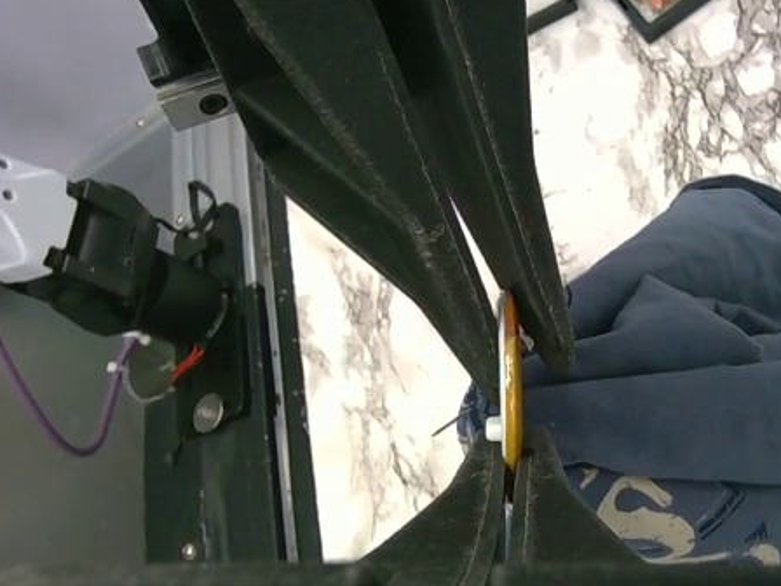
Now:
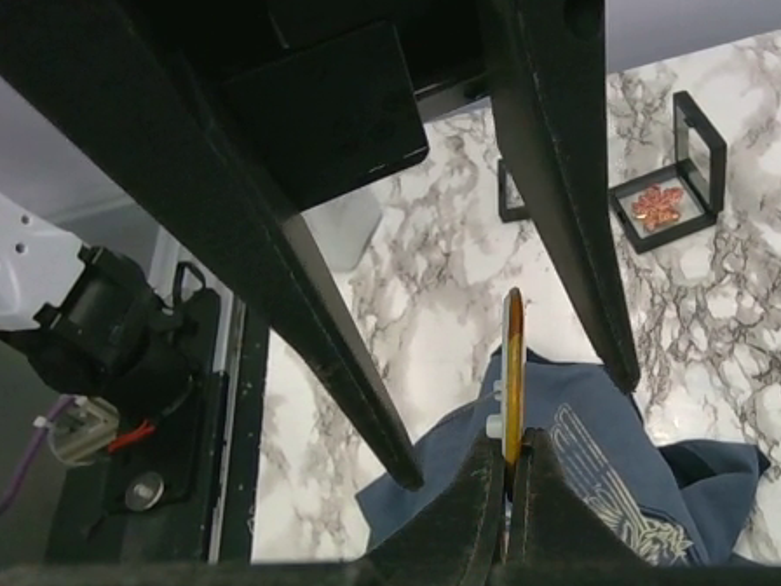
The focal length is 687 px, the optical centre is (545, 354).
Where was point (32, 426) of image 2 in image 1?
[106, 372]
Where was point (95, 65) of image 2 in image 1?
moved
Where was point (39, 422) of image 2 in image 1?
[111, 368]
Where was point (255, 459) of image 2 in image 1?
[299, 362]
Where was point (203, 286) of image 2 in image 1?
[213, 203]
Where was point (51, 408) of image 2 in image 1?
[120, 353]
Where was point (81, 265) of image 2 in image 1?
[73, 202]
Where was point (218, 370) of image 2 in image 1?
[251, 283]
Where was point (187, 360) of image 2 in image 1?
[217, 279]
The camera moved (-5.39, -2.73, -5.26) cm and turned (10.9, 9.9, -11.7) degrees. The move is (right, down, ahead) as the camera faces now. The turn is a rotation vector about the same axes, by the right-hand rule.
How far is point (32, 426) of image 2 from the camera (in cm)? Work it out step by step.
Same point in image 1: (106, 372)
Lens distortion: too large to triangulate
Depth ~ 56.7 cm
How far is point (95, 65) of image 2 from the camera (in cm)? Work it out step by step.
Same point in image 1: it moved, so can't triangulate
Depth ~ 9.5 cm
